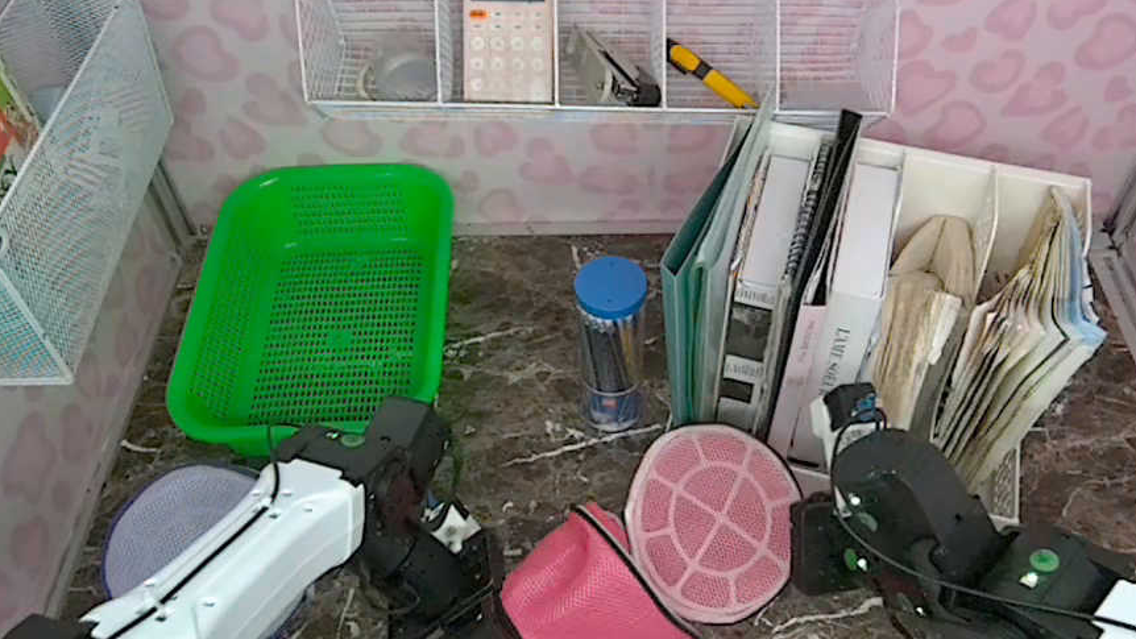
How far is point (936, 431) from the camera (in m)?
0.934
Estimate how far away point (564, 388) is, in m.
1.085
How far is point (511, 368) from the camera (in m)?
1.105
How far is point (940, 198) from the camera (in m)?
0.940
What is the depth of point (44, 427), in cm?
99.6
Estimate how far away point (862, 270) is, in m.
0.828
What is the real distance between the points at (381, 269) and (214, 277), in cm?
19.3
